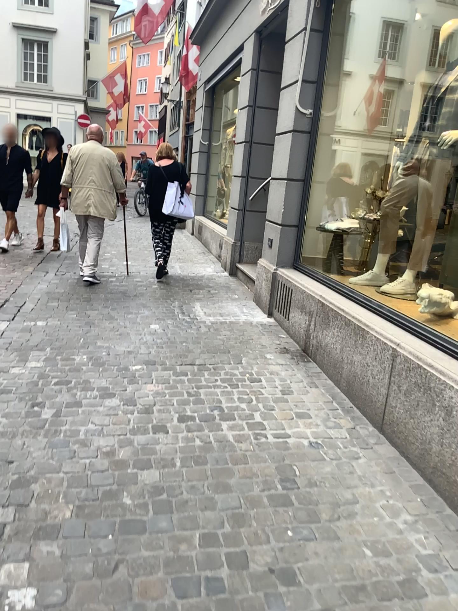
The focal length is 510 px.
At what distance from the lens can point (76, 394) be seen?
116 inches

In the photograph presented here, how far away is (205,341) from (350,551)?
2.30m

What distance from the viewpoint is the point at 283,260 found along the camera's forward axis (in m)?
4.77

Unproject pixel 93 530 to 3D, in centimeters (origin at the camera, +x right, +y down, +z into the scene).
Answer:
(-50, 86, 189)

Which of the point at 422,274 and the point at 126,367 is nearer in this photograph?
the point at 126,367

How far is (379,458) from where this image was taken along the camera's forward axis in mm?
2518

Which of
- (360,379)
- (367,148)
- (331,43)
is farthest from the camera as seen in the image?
(367,148)

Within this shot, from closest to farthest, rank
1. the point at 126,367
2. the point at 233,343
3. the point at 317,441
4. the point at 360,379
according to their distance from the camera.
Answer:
1. the point at 317,441
2. the point at 360,379
3. the point at 126,367
4. the point at 233,343

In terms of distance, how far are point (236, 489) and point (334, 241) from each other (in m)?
3.14

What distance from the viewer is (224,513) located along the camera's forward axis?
2041mm

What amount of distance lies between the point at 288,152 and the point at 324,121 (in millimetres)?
414

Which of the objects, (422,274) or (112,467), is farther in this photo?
(422,274)

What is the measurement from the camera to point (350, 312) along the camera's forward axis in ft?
10.8

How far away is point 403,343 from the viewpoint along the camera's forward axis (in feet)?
8.65

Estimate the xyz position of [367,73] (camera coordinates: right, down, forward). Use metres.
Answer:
(1.23, -1.99, 4.47)

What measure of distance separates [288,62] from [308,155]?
820mm

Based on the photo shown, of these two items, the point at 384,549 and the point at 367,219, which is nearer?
the point at 384,549

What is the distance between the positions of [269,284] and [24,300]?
2.29 m

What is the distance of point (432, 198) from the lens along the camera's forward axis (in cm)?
348

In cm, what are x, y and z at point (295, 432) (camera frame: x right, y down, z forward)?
(36, 71, 270)

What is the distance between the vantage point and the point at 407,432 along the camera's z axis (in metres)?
2.52

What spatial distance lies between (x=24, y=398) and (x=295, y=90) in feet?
10.8

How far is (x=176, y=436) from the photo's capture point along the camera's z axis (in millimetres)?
2574
